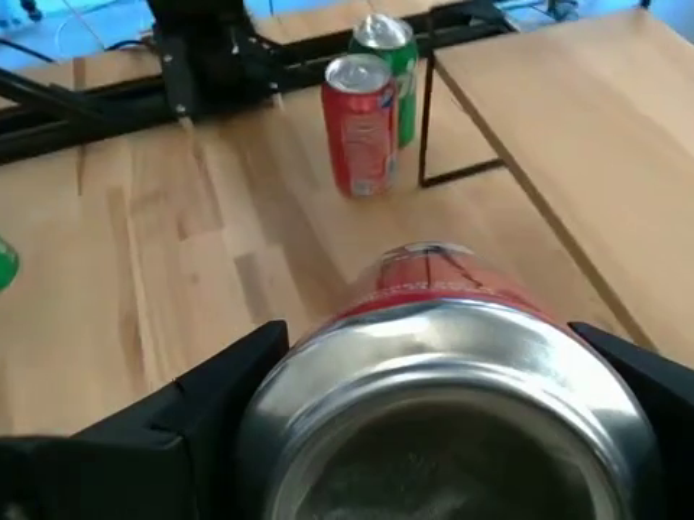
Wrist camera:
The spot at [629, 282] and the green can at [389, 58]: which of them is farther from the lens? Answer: green can at [389, 58]
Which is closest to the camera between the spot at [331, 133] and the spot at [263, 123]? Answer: spot at [331, 133]
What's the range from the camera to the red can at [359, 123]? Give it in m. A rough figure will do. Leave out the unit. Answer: 0.39
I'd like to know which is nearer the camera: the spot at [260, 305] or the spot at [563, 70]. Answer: spot at [563, 70]
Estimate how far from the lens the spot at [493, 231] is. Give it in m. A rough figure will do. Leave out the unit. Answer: 0.43
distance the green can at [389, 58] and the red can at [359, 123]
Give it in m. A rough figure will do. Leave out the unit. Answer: 0.07
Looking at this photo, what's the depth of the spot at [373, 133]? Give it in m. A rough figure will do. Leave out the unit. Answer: 0.40
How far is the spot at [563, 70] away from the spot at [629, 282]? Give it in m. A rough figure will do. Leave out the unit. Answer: 0.18
